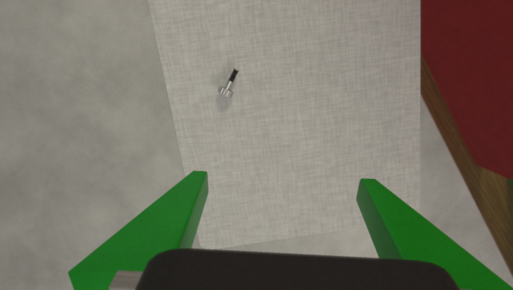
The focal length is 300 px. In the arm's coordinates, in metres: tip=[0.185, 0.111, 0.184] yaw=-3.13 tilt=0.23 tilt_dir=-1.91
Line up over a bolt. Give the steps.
Bolt: pixel (228, 85)
Where the gripper would land: (259, 117)
Offset right in the picture ≈ -0.030 m
Offset up in the picture ≈ 0.030 m
Picture right, in the arm's axes = (cos(yaw), sin(yaw)) = (cos(-3.13), sin(-3.13)) = (-1.000, -0.012)
Picture up, in the arm's axes = (-sin(yaw), cos(yaw)) = (0.012, -1.000)
Move = offset right × picture right + offset up × picture up = -0.030 × (-1.000, -0.012) + 0.030 × (0.012, -1.000) = (0.030, -0.030) m
New position = tip + move = (0.185, 0.111) + (0.030, -0.030) = (0.215, 0.081) m
Length of the move = √(0.030² + (-0.030)²) = 0.042 m
Lined up before the move (within 0.02 m)? 0.042 ≥ 0.02, so no
